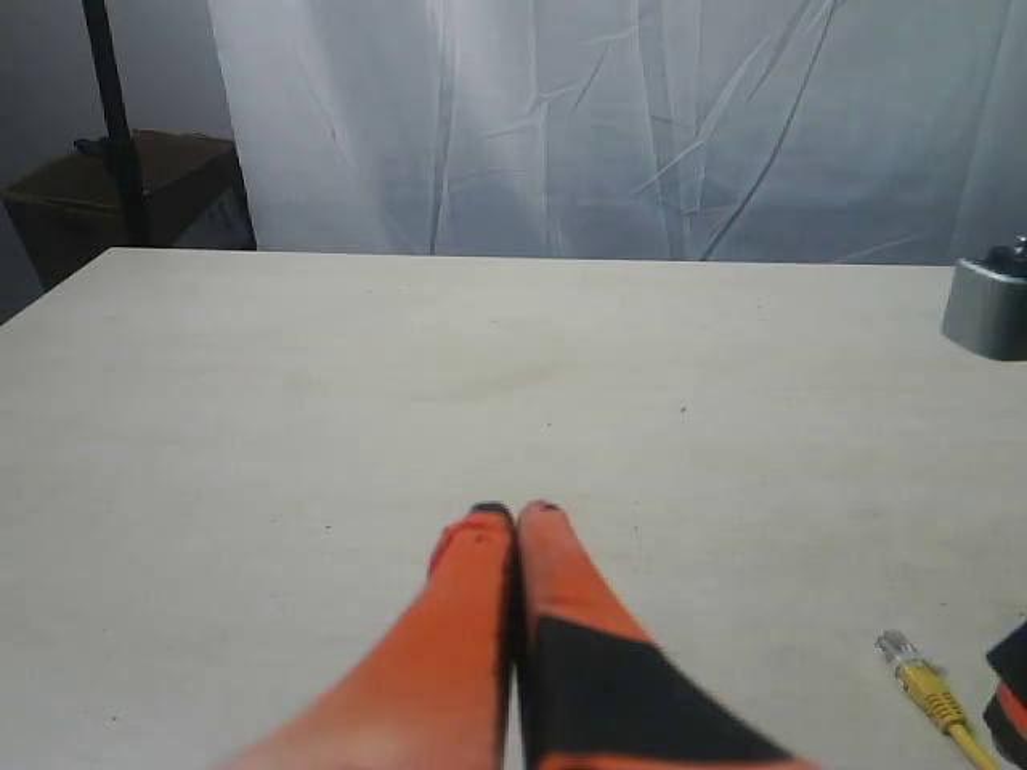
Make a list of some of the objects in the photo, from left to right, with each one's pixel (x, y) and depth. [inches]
- brown cardboard box: [66, 212]; 32.5 in
- black pole: [119, 153]; 30.7 in
- translucent plastic sheet: [788, 130]; 30.5 in
- yellow ethernet cable: [917, 676]; 12.7 in

